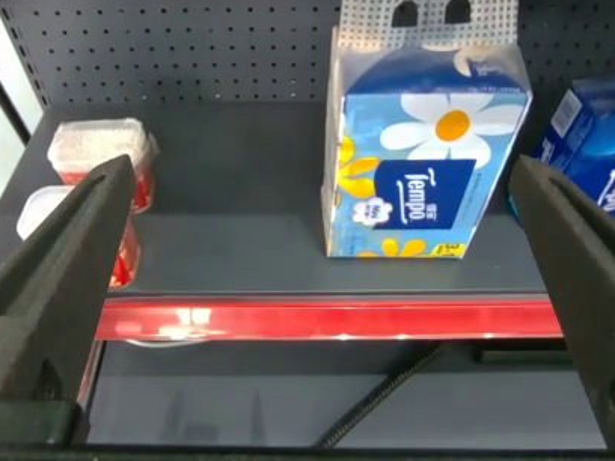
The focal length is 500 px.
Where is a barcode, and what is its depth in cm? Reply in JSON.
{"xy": [570, 106], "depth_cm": 43.5}
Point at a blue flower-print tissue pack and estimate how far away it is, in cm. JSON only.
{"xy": [428, 94], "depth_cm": 34.7}
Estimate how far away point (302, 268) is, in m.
0.49
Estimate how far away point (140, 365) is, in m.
0.82
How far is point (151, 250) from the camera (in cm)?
50.2
